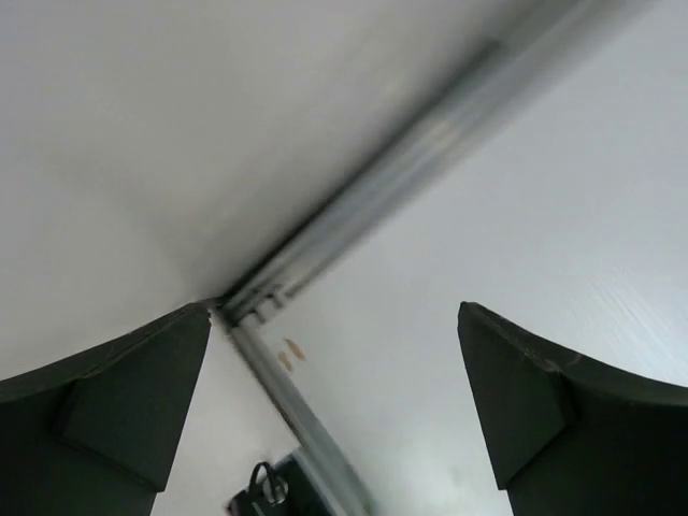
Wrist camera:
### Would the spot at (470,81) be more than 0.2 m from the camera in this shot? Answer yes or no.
Yes

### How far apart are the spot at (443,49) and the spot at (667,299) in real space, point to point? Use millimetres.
318 mm

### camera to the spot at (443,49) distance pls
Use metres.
0.427 m

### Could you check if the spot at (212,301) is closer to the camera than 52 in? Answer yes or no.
Yes

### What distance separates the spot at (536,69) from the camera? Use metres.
0.405 m

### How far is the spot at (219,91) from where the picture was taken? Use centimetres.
28.2 cm

